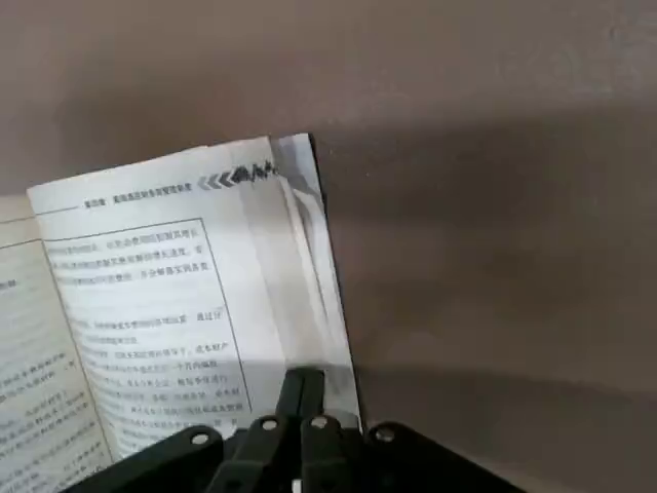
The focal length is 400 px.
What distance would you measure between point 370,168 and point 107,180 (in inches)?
3.95

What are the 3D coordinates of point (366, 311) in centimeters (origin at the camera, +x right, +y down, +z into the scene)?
(1.3, 2.2, 13.9)

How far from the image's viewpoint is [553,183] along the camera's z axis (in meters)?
0.10

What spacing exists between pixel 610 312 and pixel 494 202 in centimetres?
4.0

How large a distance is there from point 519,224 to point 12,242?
194 millimetres

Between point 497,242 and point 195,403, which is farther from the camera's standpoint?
point 195,403

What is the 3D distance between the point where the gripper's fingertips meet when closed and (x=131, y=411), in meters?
0.08

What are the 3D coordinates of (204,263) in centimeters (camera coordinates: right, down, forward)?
(-4.6, 0.6, 14.7)

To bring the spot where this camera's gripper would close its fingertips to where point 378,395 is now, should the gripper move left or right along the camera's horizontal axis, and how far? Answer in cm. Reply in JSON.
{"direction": "right", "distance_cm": 2.6}

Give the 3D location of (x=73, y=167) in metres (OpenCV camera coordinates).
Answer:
(-0.137, -0.043, 0.210)

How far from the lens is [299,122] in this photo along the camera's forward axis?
0.13 metres

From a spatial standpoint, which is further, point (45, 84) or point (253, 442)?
point (45, 84)

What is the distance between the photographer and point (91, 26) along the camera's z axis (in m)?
0.17

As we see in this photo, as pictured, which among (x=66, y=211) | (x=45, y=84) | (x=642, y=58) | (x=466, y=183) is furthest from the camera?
(x=45, y=84)

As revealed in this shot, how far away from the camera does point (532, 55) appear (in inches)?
3.74

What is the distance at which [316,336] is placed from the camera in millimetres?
145

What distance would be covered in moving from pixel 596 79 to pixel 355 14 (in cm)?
6.5

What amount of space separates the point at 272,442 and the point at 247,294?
0.06 metres

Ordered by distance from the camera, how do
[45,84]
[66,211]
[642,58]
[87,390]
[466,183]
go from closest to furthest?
[642,58] → [466,183] → [66,211] → [87,390] → [45,84]

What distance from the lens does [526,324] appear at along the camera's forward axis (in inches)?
4.42

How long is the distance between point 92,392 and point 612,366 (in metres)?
0.20

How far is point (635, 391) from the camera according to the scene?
0.10 metres

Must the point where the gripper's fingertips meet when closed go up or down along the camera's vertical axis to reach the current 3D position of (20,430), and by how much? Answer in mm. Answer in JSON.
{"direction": "down", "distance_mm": 21}

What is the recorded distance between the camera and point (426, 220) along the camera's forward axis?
0.12m

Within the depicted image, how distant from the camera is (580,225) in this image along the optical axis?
0.10m

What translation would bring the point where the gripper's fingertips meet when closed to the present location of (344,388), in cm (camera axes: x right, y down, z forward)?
(1.4, -0.2, -0.8)

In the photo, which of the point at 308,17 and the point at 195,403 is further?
the point at 195,403
